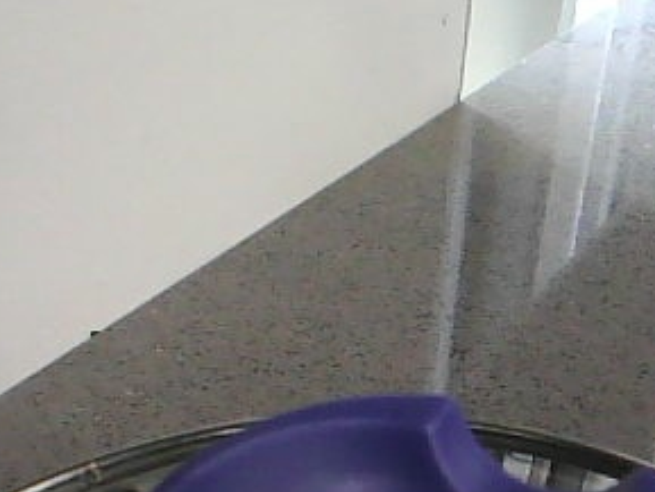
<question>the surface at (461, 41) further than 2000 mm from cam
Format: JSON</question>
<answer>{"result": false}</answer>
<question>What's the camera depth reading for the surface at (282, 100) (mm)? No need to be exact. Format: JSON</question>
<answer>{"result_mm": 558}</answer>
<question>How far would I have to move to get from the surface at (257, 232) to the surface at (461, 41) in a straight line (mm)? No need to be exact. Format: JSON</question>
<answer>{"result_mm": 235}</answer>
